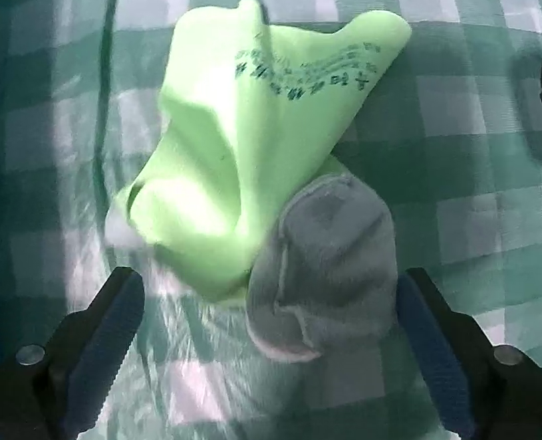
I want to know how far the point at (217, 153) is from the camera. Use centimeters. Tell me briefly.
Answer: Maybe 14.4 cm.
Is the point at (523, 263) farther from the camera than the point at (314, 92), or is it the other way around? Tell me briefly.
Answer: That would be the point at (523, 263).
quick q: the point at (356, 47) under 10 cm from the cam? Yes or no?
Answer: no
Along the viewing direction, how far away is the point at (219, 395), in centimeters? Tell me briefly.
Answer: 16.9 cm or so.
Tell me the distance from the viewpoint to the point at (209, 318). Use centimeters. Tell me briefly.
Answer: The depth is 16.8 cm.
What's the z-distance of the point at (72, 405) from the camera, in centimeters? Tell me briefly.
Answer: That's 6.8 cm.
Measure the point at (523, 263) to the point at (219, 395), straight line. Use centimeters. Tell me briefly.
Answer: About 16.4 cm apart.
